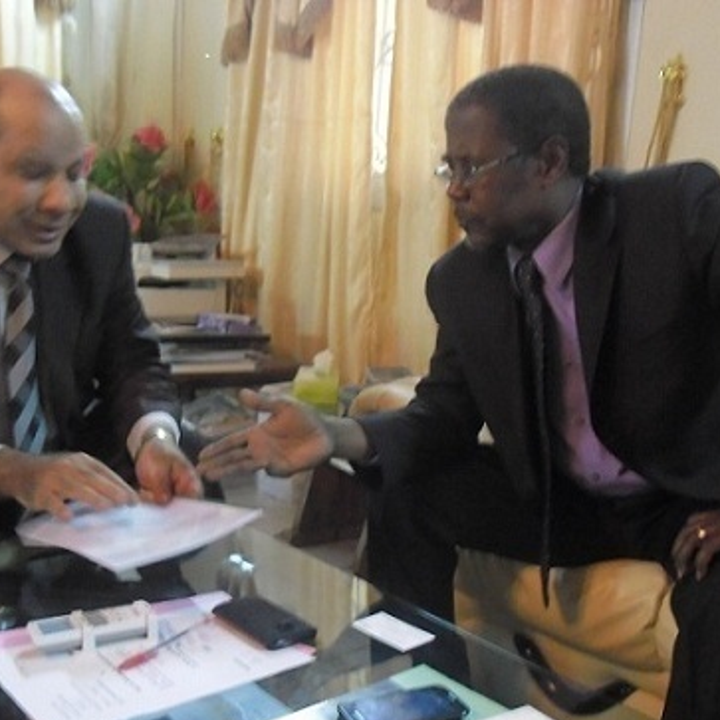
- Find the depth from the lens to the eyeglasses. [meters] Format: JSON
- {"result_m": 1.60}
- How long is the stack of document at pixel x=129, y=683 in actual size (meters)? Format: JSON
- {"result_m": 0.29}
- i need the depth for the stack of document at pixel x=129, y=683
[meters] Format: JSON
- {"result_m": 1.28}
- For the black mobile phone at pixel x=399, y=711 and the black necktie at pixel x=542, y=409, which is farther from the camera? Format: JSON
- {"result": "black necktie"}
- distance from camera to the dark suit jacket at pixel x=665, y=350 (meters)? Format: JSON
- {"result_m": 1.60}
